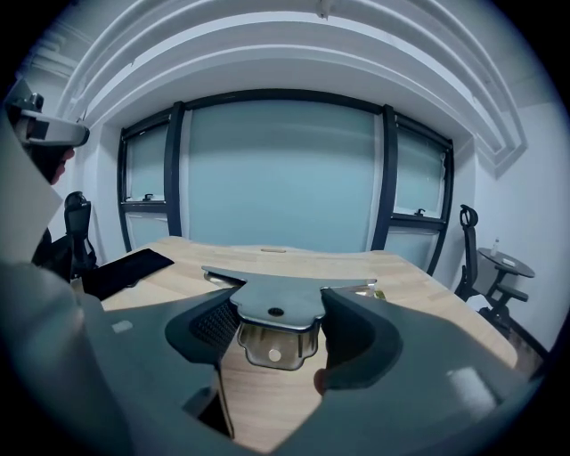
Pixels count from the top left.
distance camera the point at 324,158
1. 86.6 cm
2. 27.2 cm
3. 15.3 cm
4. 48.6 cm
1. 86.6 cm
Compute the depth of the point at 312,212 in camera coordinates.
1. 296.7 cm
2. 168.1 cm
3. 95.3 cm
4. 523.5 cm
3. 95.3 cm
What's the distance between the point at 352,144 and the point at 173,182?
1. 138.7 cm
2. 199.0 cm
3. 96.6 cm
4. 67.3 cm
1. 138.7 cm
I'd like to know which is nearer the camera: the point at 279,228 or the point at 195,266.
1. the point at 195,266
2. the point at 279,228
1. the point at 195,266
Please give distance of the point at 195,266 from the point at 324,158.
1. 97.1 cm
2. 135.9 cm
1. 97.1 cm
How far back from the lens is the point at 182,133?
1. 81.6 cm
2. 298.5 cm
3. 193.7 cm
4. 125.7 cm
1. 81.6 cm
